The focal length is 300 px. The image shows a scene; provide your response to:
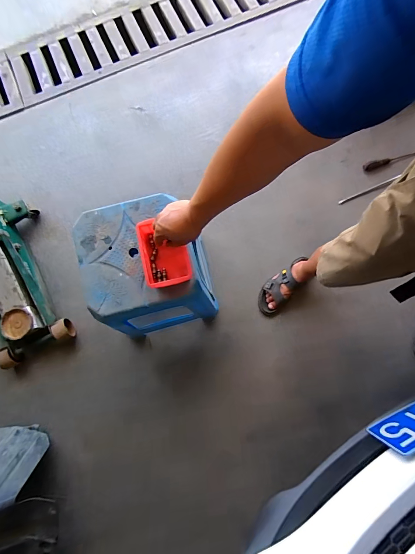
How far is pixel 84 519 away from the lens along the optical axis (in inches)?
40.06

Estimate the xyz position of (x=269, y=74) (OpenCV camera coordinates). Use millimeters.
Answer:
(287, -930, 1355)

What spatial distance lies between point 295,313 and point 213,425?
20.53 inches

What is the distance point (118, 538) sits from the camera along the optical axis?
1.062 meters

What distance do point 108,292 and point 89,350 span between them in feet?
1.837

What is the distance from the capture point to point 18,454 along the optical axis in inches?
38.75

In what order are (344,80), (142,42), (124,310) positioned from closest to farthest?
(344,80), (124,310), (142,42)

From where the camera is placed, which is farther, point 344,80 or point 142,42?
point 142,42

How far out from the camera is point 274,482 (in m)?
0.978

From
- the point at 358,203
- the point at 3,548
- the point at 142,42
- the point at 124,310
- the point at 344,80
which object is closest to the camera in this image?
the point at 344,80

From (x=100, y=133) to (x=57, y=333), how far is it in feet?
2.829

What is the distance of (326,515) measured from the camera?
22.28 inches

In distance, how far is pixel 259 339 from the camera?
3.808 ft

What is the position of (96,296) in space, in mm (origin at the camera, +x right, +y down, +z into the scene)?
(-255, 45, 678)

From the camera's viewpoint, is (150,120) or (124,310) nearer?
(124,310)

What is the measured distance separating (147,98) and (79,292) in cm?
90.5

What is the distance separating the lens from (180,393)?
1.135m

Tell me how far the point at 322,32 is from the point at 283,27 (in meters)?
1.566

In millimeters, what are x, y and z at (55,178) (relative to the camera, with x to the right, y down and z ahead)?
(-665, -430, 1293)

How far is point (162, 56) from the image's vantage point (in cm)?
138.2

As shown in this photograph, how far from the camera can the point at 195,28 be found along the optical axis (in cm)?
143.6

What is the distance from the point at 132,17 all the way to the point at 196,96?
53.8cm

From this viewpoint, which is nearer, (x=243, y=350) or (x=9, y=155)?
(x=243, y=350)
